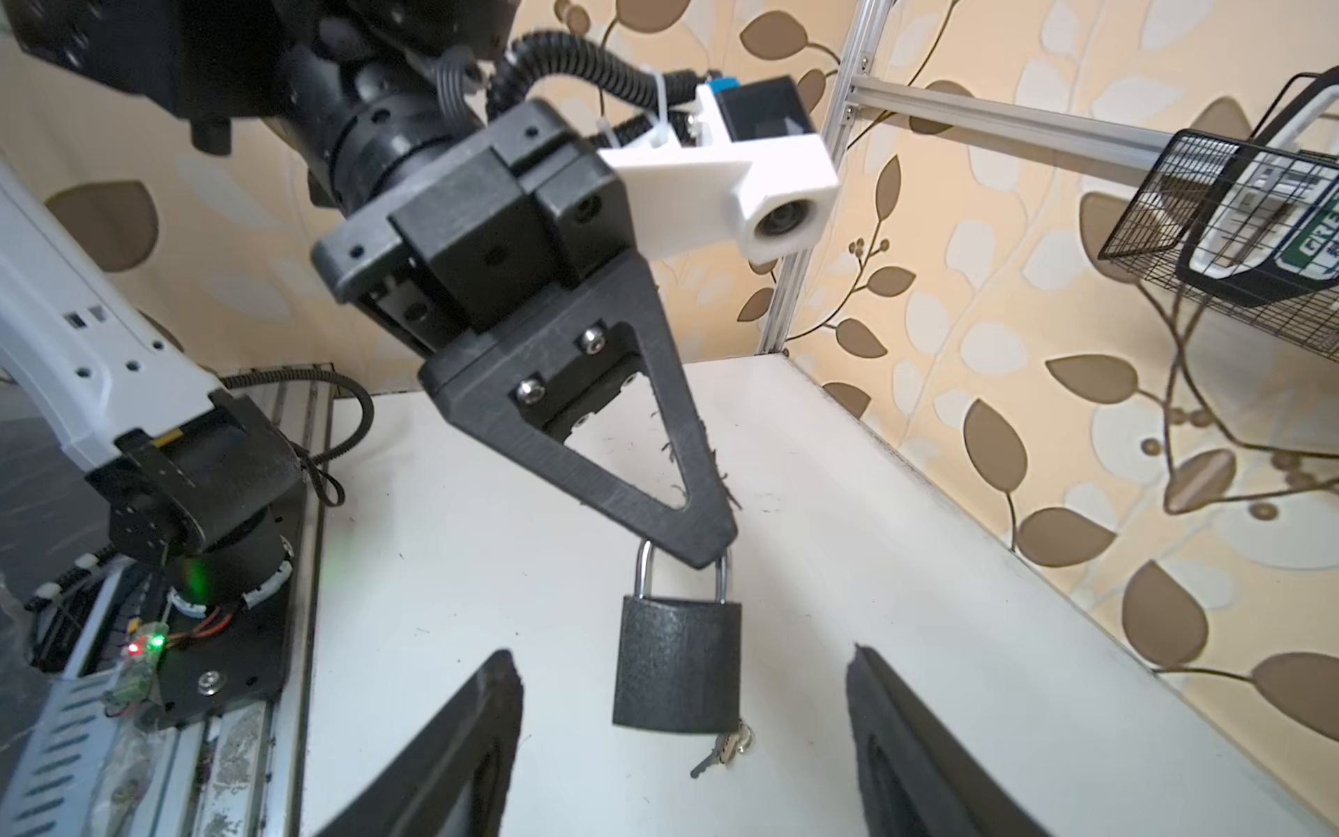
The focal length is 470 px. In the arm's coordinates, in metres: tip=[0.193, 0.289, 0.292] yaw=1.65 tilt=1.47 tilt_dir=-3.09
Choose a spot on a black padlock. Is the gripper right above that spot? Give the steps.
Black padlock: at (677, 667)
Going straight down, the gripper lands at: (657, 744)
Gap right in the image ~ 0.003 m
Gap up in the image ~ 0.013 m
Image right, in the arm's axes = (cos(yaw), sin(yaw)) = (cos(1.65), sin(1.65)) = (-0.079, 0.997)
Image up, in the arm's axes = (-sin(yaw), cos(yaw)) = (-0.997, -0.079)
Move = gap right * image right + gap up * image up = 0.003 * (-0.079, 0.997) + 0.013 * (-0.997, -0.079) = (-0.013, 0.002) m
Goal = tip + move = (0.193, 0.289) + (-0.013, 0.002) = (0.180, 0.291) m
Length of the move = sqrt((-0.013)**2 + 0.002**2) = 0.013 m
Lined up (within 0.02 m)? 0.013 < 0.02, so yes
